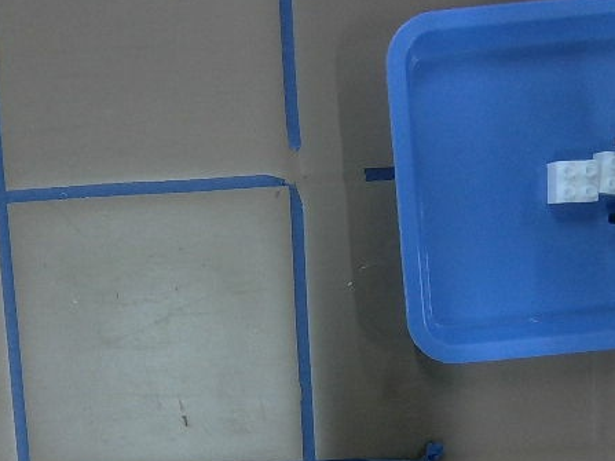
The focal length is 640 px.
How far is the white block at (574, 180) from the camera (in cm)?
47.7
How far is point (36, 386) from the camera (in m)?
0.537
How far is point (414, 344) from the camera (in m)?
0.528
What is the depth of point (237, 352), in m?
0.532
